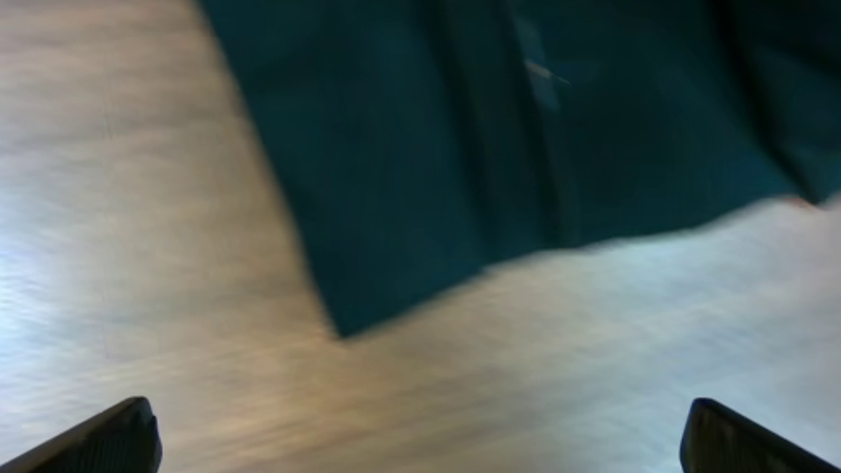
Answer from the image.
Image vertical correction to aim the fingers at the black cloth at <530, 89> = up
the black cloth at <530, 89> lateral displacement relative to the gripper (metres) = 0.033 right
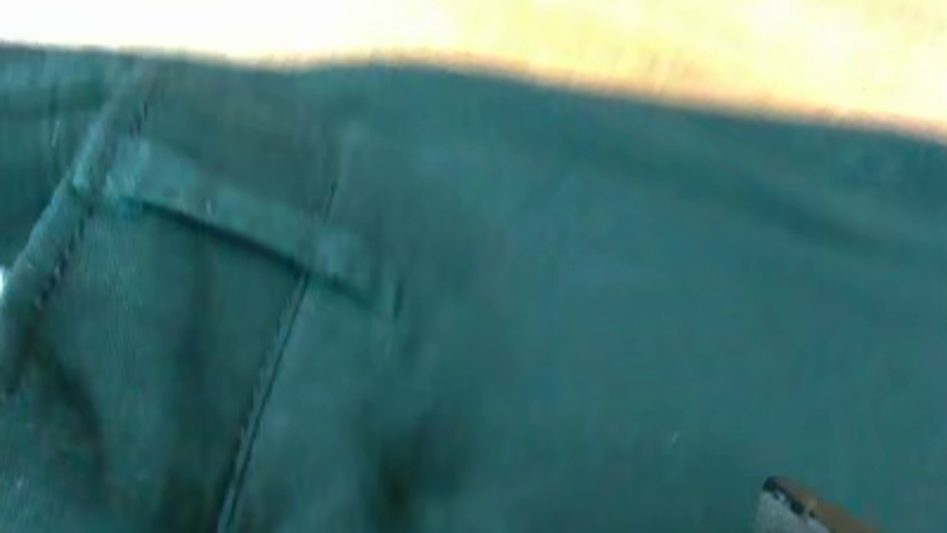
the dark fabric at <432, 328> lateral displacement relative to the gripper (metres) = 0.003 left
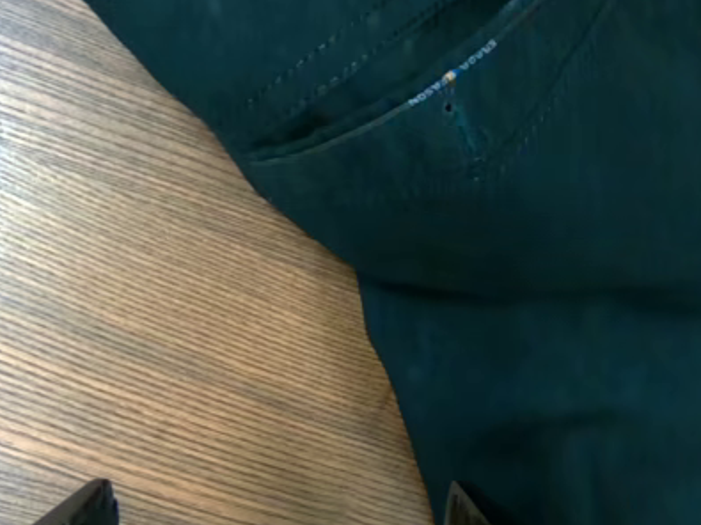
the fabric at <559, 149> lateral displacement relative to the gripper (metres) = 0.072 right
